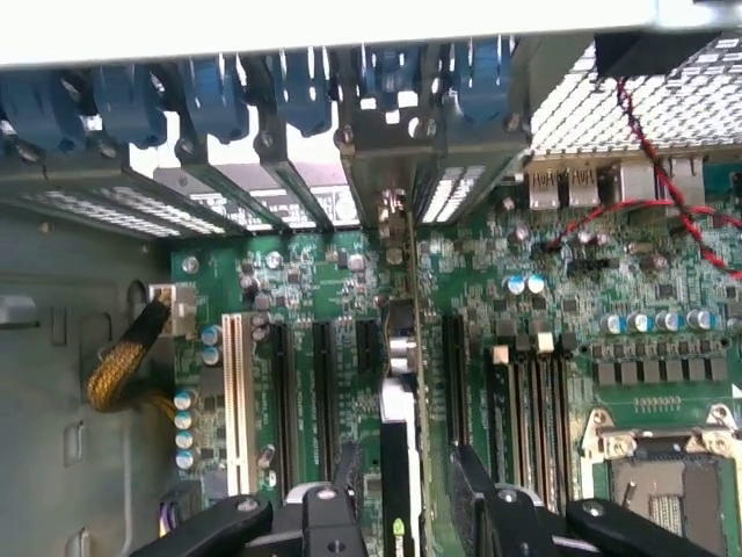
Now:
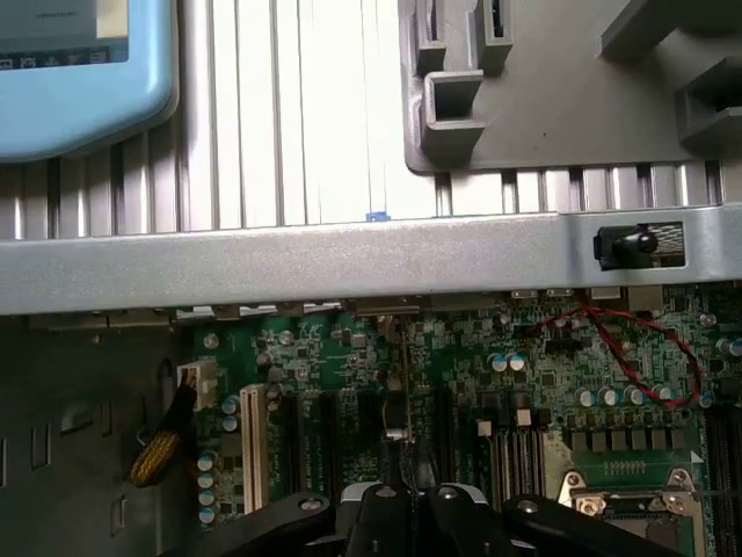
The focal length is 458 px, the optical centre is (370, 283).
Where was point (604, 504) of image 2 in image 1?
[635, 445]
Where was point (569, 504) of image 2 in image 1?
[596, 445]
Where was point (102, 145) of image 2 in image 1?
hidden
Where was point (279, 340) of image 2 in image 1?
[267, 263]
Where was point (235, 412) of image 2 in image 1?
[217, 343]
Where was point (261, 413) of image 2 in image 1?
[246, 342]
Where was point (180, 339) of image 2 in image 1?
[155, 263]
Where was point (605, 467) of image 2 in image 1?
[636, 403]
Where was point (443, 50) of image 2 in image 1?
out of view
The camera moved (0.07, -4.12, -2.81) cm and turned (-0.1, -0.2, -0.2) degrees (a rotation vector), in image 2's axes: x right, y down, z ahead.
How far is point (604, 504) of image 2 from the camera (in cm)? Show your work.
In image 1: (635, 445)
Lens distortion: small
Corrected for the turn = (635, 445) rotated by (0.1, 0.2, 0.2) degrees = (636, 445)
Disparity in y = 445 - 504 = -59 px
Pixels from centre = 445 - 283 = 162 px
Depth = (focal length * move down - pixels from centre * move ahead) / disparity = (458 * (-4.12) - 162 * (-2.81)) / (-59) = (-1886.96 - (-455.22)) / (-59) = -1431.74 / (-59) = 24.3 cm
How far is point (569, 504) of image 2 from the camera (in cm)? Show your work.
In image 1: (596, 445)
Lens distortion: small
Corrected for the turn = (596, 445) rotated by (0.1, 0.2, 0.2) degrees = (597, 445)
Disparity in y = 445 - 504 = -59 px
Pixels from centre = 445 - 283 = 162 px
Depth = (focal length * move down - pixels from centre * move ahead) / disparity = (458 * (-4.12) - 162 * (-2.81)) / (-59) = (-1886.96 - (-455.22)) / (-59) = -1431.74 / (-59) = 24.3 cm
